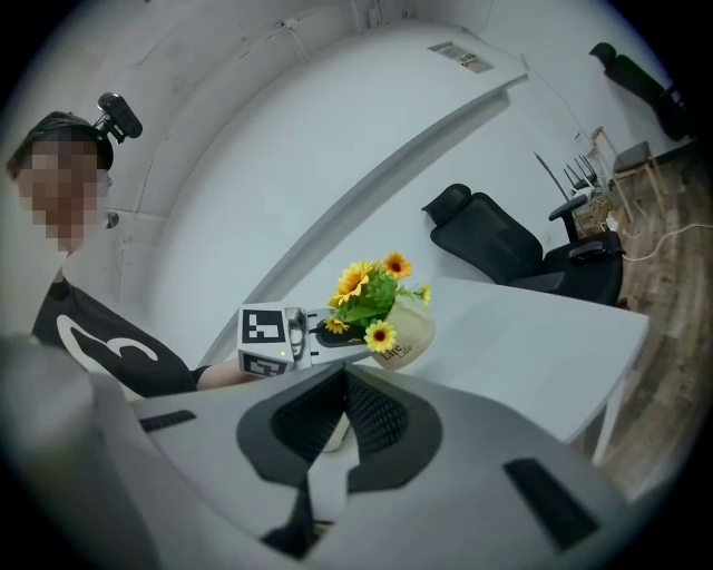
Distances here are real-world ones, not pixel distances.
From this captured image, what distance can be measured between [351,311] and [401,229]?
3.003 feet

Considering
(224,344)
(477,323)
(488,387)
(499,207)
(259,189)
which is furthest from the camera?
(224,344)

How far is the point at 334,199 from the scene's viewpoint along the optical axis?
92.4 centimetres

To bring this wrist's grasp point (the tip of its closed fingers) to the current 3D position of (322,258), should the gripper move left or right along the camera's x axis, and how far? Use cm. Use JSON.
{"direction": "left", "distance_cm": 18.9}

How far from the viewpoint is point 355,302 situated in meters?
0.233

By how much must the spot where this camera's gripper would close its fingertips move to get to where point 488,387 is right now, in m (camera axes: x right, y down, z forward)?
(0.217, 0.109, 0.086)

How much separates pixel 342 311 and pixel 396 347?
0.094 m

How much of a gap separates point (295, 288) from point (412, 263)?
0.805 meters

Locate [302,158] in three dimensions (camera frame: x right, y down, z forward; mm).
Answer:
(-327, -823, 941)

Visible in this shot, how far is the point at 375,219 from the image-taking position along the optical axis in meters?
1.027

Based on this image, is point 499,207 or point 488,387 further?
point 499,207

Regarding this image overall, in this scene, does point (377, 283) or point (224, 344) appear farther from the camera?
point (224, 344)

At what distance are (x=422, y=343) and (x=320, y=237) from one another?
100.3cm

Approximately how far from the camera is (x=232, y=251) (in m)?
1.088

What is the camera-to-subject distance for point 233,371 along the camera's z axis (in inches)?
9.77

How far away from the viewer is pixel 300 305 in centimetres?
115.7

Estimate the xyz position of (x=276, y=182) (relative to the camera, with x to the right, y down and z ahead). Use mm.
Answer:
(-508, -685, 985)

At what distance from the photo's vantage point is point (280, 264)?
1.055 metres

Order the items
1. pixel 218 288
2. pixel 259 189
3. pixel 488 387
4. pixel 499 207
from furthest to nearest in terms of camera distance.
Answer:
pixel 218 288 → pixel 259 189 → pixel 499 207 → pixel 488 387

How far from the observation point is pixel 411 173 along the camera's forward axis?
0.960 metres

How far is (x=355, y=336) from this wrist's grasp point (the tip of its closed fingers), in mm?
144

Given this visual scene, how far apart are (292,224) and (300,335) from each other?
0.930 metres

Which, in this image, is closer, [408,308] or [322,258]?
[408,308]

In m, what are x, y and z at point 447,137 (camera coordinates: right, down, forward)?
(0.681, -1.044, 0.885)

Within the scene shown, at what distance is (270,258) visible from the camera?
40.48 inches

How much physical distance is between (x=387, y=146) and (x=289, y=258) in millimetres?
945

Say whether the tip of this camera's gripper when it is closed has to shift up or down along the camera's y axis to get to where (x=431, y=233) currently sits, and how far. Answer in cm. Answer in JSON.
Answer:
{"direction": "up", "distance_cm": 32.6}
